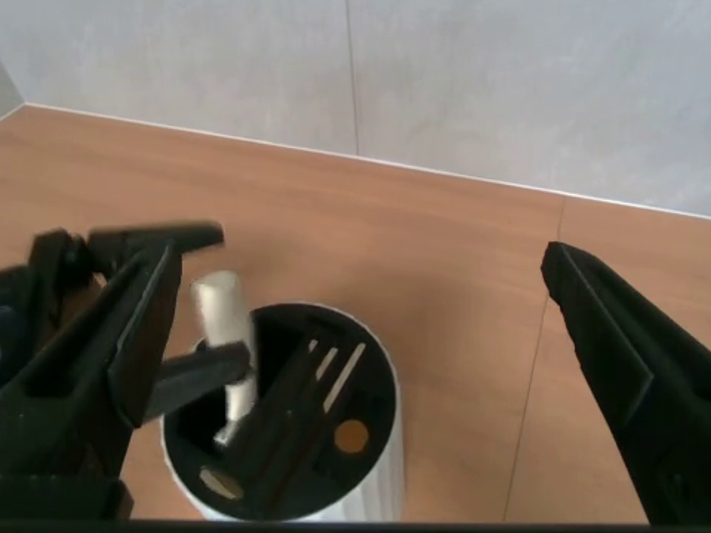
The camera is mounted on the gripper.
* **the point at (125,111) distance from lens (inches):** 36.9
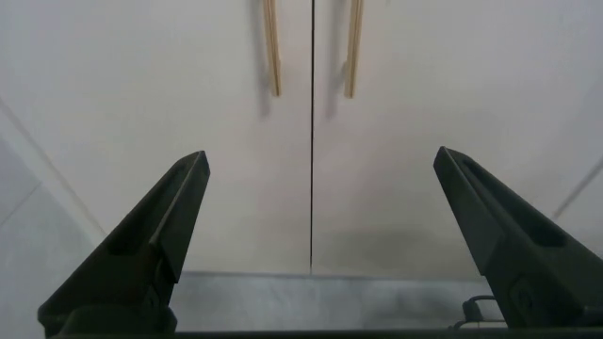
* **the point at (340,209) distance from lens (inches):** 19.9
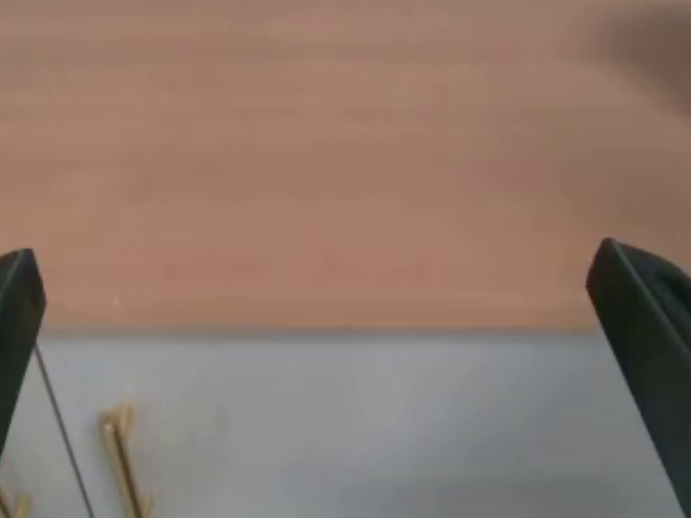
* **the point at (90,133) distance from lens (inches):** 16.9
